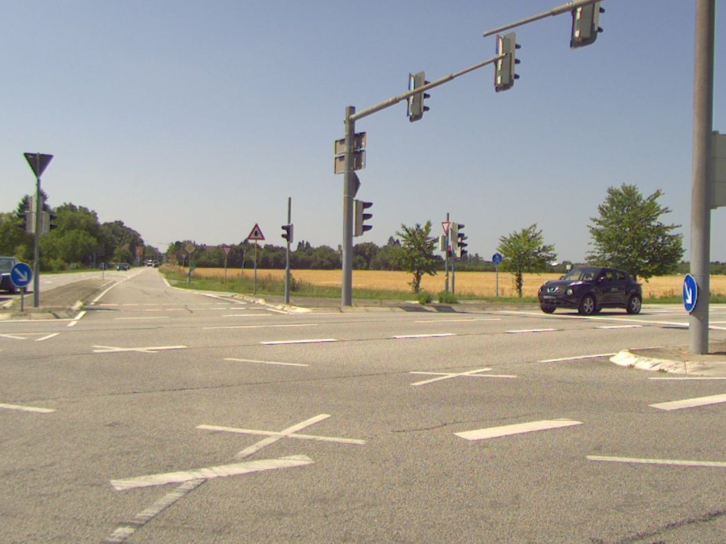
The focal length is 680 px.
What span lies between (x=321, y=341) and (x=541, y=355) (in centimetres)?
359

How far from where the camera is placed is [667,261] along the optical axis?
46096 millimetres

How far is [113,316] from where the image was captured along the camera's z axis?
16012 millimetres

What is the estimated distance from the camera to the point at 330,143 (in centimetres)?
2393

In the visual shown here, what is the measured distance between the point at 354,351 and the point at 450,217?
19.6 meters

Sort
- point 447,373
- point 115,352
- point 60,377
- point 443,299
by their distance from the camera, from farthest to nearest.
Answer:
point 443,299, point 115,352, point 447,373, point 60,377

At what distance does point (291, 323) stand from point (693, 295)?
7935mm

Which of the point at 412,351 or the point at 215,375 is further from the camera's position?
the point at 412,351

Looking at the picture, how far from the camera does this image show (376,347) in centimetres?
1101

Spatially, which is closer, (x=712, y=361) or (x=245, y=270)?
(x=712, y=361)

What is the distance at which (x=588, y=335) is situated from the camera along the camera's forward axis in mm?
13641

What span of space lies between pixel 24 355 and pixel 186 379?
2.88 meters

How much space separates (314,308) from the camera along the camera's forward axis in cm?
1994

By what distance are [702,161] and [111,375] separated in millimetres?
9299

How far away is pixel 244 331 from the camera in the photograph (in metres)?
12.8

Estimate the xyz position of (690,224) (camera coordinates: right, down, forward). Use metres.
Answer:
(5.14, -0.72, 10.83)

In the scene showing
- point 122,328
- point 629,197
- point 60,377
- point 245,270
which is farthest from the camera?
point 245,270

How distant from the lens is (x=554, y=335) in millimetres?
13481

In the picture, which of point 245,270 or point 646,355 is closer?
point 646,355

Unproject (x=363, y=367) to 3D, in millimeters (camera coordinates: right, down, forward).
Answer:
(2, 1238, 9213)

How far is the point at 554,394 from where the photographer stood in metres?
7.69

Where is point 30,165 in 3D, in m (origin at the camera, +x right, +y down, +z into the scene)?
(-10.21, -3.15, 20.56)

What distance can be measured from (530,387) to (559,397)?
474 mm
